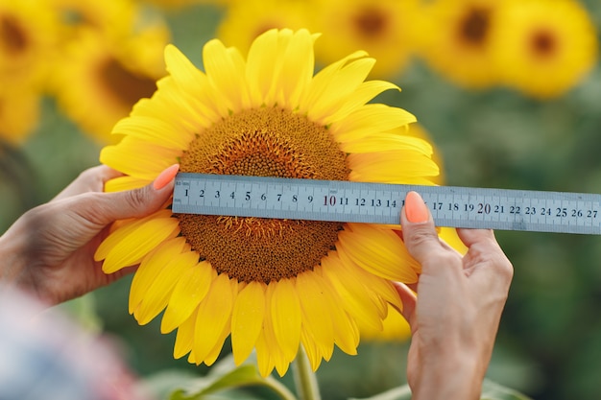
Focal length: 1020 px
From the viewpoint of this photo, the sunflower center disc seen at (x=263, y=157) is 0.667 meters away.
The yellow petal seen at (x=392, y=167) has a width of 0.020 meters.
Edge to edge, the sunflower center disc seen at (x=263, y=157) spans 0.109 meters.
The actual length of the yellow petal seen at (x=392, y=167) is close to 0.058 meters.
